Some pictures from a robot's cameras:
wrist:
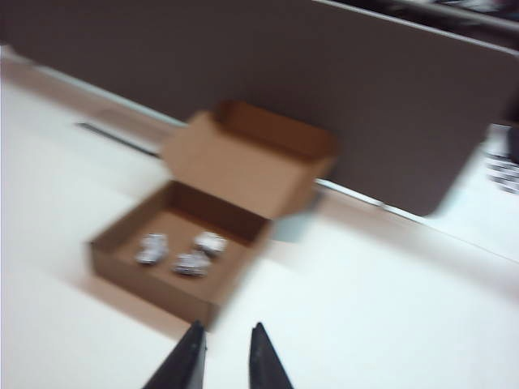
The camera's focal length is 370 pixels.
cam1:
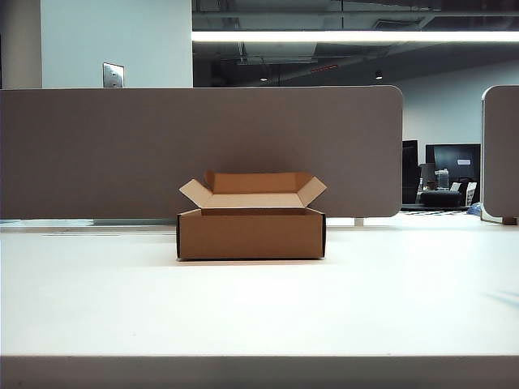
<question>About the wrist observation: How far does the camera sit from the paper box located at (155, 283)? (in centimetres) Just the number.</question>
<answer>48.3</answer>
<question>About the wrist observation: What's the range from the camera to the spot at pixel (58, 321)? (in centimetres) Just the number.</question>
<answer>47.4</answer>
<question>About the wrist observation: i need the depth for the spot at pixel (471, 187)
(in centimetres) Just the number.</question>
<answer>89.6</answer>
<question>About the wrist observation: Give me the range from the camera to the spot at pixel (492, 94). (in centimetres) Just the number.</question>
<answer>56.8</answer>
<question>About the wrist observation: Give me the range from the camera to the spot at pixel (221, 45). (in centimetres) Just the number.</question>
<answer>73.0</answer>
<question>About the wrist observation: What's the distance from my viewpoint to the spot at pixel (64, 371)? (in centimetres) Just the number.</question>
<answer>42.8</answer>
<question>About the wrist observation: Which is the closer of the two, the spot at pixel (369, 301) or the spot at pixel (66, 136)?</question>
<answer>spot at pixel (369, 301)</answer>
